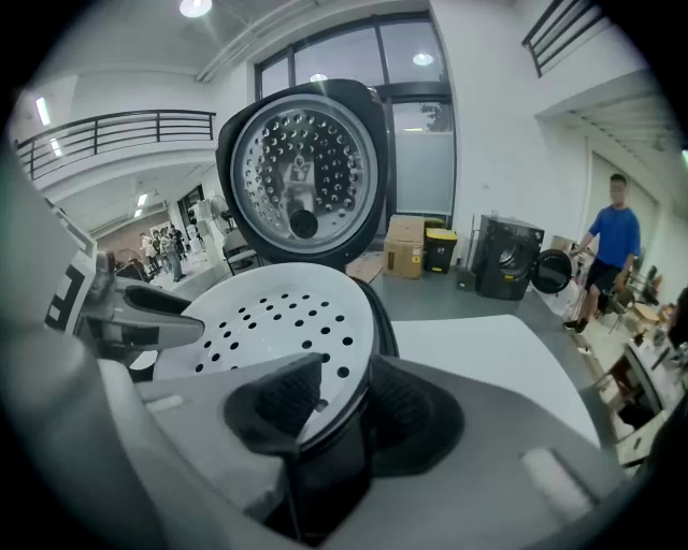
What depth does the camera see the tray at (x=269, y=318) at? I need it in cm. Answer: 16.2 cm
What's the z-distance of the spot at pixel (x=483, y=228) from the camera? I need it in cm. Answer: 154.1 cm
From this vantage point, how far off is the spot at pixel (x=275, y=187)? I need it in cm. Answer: 21.7 cm
